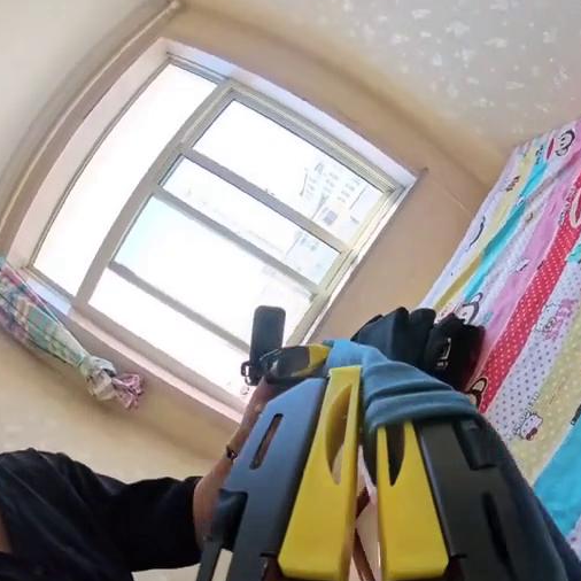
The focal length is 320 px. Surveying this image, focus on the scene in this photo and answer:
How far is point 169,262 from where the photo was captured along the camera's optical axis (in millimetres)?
1989

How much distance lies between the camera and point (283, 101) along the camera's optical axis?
6.320ft

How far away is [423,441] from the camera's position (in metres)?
0.073

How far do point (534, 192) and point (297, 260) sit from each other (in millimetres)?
1281

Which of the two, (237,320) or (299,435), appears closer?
(299,435)

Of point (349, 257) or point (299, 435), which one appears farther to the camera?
point (349, 257)

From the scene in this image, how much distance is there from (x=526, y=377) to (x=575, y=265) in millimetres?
317

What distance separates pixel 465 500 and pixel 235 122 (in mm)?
2318

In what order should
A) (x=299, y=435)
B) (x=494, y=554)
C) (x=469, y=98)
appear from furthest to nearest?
1. (x=469, y=98)
2. (x=299, y=435)
3. (x=494, y=554)

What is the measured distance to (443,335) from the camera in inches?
31.31

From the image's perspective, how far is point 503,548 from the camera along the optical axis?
42 millimetres

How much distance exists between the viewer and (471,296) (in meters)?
0.988

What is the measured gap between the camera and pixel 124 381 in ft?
5.926

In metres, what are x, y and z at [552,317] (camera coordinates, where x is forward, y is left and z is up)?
(0.580, -0.591, -0.027)

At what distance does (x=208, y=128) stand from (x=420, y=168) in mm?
1340

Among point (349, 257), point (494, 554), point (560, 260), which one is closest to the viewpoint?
point (494, 554)

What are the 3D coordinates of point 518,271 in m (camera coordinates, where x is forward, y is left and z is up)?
(0.813, -0.662, 0.092)

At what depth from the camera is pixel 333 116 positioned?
70.65 inches

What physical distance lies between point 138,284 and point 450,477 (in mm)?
2172

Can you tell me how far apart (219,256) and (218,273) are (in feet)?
0.334

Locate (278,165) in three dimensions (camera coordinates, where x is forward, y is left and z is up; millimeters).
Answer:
(1986, 94, 768)

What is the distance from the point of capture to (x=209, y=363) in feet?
6.346

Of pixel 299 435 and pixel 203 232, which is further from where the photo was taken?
pixel 203 232
